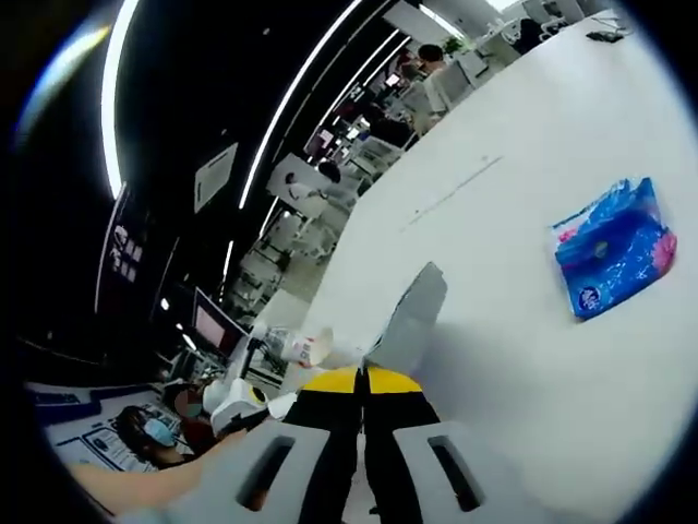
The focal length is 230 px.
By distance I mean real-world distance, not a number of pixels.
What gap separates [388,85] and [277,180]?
364.5 centimetres

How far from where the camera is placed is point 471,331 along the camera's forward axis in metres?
0.223

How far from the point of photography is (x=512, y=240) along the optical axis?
236 millimetres

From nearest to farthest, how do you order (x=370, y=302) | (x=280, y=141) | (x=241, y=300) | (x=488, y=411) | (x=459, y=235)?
(x=488, y=411), (x=459, y=235), (x=370, y=302), (x=280, y=141), (x=241, y=300)

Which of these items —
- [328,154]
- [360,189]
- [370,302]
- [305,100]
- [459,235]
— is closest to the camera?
[459,235]

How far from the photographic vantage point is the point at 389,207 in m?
0.703

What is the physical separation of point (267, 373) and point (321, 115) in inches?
212.44

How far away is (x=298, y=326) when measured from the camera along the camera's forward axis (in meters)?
2.085

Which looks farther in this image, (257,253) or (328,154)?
(257,253)

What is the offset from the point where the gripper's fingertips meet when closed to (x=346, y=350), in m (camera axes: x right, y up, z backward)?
(-0.030, -0.067, -0.190)

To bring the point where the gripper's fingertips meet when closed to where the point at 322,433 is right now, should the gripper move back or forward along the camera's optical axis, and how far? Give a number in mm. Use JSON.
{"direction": "back", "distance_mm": 73}

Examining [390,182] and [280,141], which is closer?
[390,182]

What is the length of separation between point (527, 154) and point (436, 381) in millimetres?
365

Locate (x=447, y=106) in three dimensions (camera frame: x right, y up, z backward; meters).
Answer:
(0.712, 1.287, -1.426)

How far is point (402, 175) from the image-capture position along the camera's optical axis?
795 millimetres

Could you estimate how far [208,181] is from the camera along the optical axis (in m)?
2.681

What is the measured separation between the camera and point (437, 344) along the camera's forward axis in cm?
25.6

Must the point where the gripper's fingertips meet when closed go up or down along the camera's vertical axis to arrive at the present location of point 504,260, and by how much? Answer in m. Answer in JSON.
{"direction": "up", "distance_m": 0.062}

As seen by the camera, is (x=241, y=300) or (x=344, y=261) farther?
(x=241, y=300)

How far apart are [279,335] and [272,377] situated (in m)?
1.494

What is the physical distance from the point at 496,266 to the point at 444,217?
185 millimetres

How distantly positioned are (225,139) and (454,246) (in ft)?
11.761

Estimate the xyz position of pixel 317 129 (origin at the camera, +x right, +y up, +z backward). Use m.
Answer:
(-0.643, 2.134, -3.097)

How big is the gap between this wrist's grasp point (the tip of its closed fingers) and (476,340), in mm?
141

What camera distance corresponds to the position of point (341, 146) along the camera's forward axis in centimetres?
328.0

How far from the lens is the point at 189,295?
28.78 inches

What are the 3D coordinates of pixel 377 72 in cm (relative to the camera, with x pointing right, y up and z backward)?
(45.8, 474.7, -414.9)
